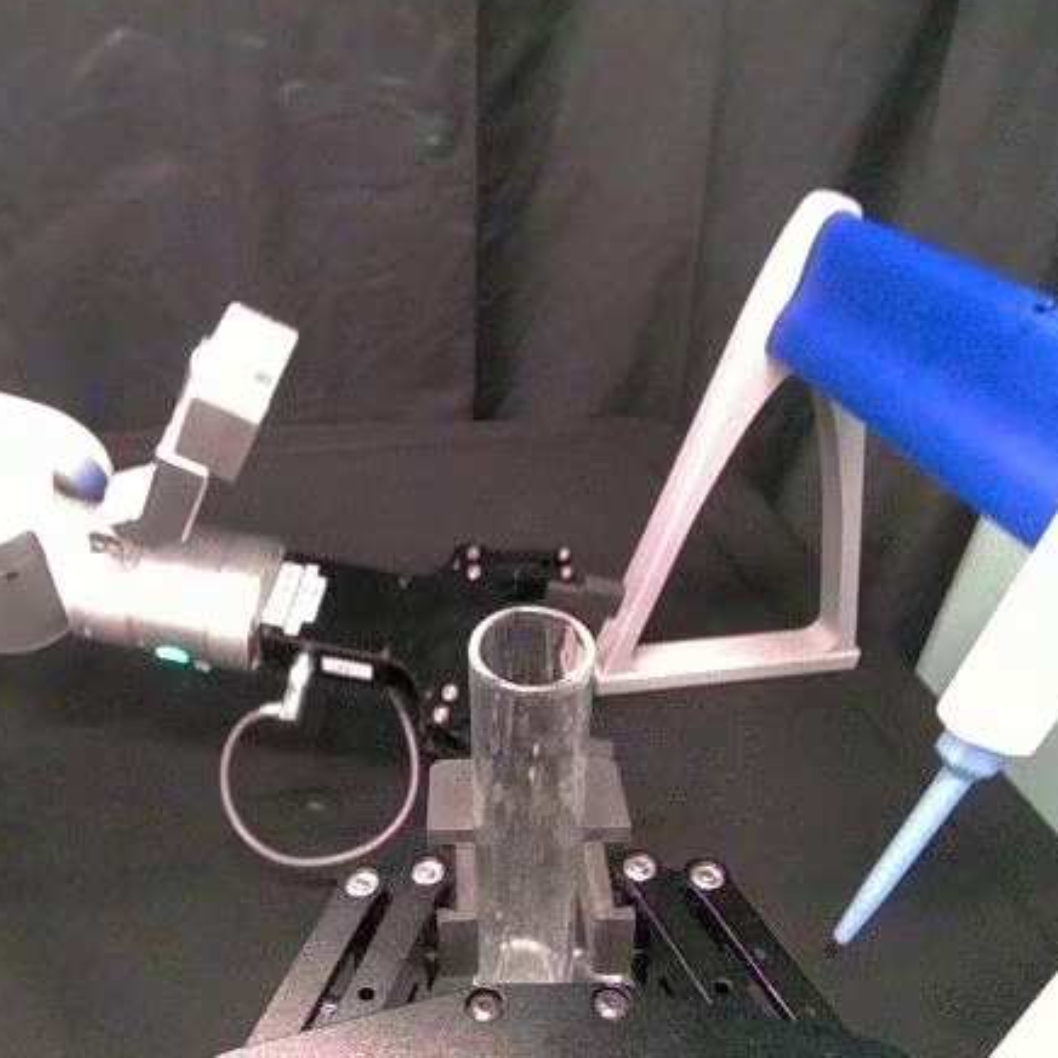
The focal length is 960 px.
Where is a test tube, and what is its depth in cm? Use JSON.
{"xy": [532, 656], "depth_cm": 13.8}
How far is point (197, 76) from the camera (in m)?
0.691
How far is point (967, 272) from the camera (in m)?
0.352
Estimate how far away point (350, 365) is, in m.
0.813
